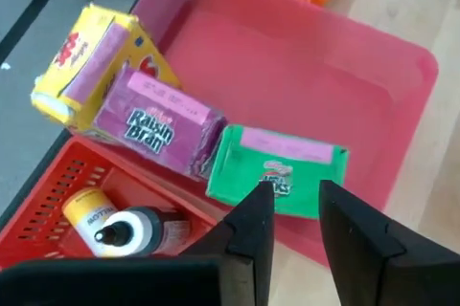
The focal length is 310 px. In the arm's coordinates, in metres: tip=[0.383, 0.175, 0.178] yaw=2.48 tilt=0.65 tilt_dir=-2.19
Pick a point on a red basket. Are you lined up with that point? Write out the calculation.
Red basket: at (62, 220)
Spot straight below the gripper: (287, 205)
Gap right in the picture ≈ -0.195 m
Gap up in the picture ≈ -0.004 m
Picture right, in the arm's axes = (cos(yaw), sin(yaw)) = (cos(2.48), sin(2.48)) = (-0.789, 0.614)
Picture up, in the arm's axes = (-sin(yaw), cos(yaw)) = (-0.614, -0.789)
Move = gap right × picture right + gap up × picture up = -0.195 × (-0.789, 0.614) + (-0.004) × (-0.614, -0.789) = (0.156, -0.117) m
Target = tip + move = (0.383, 0.175) + (0.156, -0.117) = (0.539, 0.058) m
Distance to move = √(0.156² + (-0.117)²) = 0.195 m
Lined up (within 0.02 m)? 0.195 ≥ 0.02, so no
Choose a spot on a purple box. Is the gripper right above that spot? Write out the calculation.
Purple box: at (152, 128)
Spot straight below the gripper: (287, 205)
Gap right in the picture ≈ -0.077 m
Gap up in the picture ≈ 0.044 m
Picture right, in the arm's axes = (cos(yaw), sin(yaw)) = (cos(2.48), sin(2.48)) = (-0.789, 0.614)
Picture up, in the arm's axes = (-sin(yaw), cos(yaw)) = (-0.614, -0.789)
Move = gap right × picture right + gap up × picture up = -0.077 × (-0.789, 0.614) + 0.044 × (-0.614, -0.789) = (0.034, -0.082) m
Target = tip + move = (0.383, 0.175) + (0.034, -0.082) = (0.417, 0.093) m
Distance to move = √(0.034² + (-0.082)²) = 0.089 m
Lined up (within 0.02 m)? 0.089 ≥ 0.02, so no
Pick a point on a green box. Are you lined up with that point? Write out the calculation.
Green box: at (277, 166)
Spot straight below the gripper: (287, 205)
Gap right in the picture ≈ -0.005 m
Gap up in the picture ≈ 0.021 m
Picture right, in the arm's axes = (cos(yaw), sin(yaw)) = (cos(2.48), sin(2.48)) = (-0.789, 0.614)
Picture up, in the arm's axes = (-sin(yaw), cos(yaw)) = (-0.614, -0.789)
Move = gap right × picture right + gap up × picture up = -0.005 × (-0.789, 0.614) + 0.021 × (-0.614, -0.789) = (-0.009, -0.020) m
Target = tip + move = (0.383, 0.175) + (-0.009, -0.020) = (0.374, 0.155) m
Distance to move = √((-0.009)² + (-0.020)²) = 0.022 m
Lined up (within 0.02 m)? 0.022 ≥ 0.02, so no
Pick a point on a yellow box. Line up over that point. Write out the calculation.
Yellow box: at (91, 61)
Spot straight below the gripper: (287, 205)
Gap right in the picture ≈ -0.115 m
Gap up in the picture ≈ 0.082 m
Picture right, in the arm's axes = (cos(yaw), sin(yaw)) = (cos(2.48), sin(2.48)) = (-0.789, 0.614)
Picture up, in the arm's axes = (-sin(yaw), cos(yaw)) = (-0.614, -0.789)
Move = gap right × picture right + gap up × picture up = -0.115 × (-0.789, 0.614) + 0.082 × (-0.614, -0.789) = (0.040, -0.135) m
Target = tip + move = (0.383, 0.175) + (0.040, -0.135) = (0.423, 0.040) m
Distance to move = √(0.040² + (-0.135)²) = 0.141 m
Lined up before the move (within 0.02 m)? 0.141 ≥ 0.02, so no
